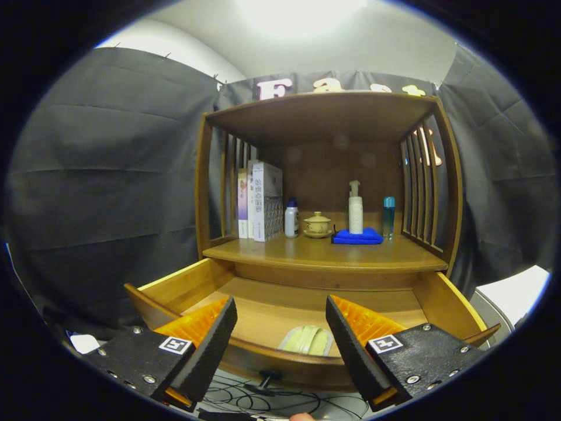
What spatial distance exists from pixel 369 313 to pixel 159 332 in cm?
13.1

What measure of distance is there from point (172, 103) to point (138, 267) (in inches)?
40.85

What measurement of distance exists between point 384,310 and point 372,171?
0.511 meters

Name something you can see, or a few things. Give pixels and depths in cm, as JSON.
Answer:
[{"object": "drawer", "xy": [181, 286], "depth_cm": 30.6}, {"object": "white pump bottle", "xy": [355, 209], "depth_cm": 55.4}, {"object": "blue cap", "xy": [292, 202], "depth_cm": 57.8}, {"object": "worktop", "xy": [310, 250], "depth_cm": 42.6}, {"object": "small wooden cabinet", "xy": [327, 176], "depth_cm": 65.6}, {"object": "folded blue cloth", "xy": [357, 237], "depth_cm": 47.9}]

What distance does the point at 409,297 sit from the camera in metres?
0.324

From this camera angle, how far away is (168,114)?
2.649ft

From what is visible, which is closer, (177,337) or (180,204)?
(177,337)

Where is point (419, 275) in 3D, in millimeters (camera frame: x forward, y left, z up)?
(333, -323, -169)

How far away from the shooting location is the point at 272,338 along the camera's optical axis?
0.240 metres

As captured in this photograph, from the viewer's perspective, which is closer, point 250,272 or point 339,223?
point 250,272

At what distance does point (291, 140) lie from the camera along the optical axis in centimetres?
62.1

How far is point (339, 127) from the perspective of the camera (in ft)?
1.615

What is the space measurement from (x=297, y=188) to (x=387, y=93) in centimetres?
48.1

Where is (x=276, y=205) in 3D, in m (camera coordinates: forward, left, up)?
(0.603, 0.014, 0.018)

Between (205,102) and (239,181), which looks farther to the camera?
(205,102)

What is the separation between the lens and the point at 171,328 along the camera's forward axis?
0.079 meters

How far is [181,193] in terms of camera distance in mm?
949

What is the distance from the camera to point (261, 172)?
513 millimetres
